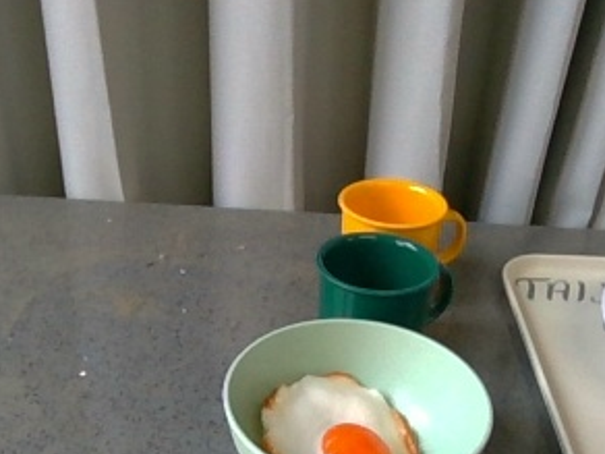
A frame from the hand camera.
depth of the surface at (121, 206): 72 centimeters
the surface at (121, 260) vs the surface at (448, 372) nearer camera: The surface at (448, 372)
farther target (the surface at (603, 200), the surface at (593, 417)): The surface at (603, 200)
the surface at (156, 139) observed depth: 72 centimeters
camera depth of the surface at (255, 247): 66 centimeters
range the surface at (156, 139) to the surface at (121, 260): 14 centimeters
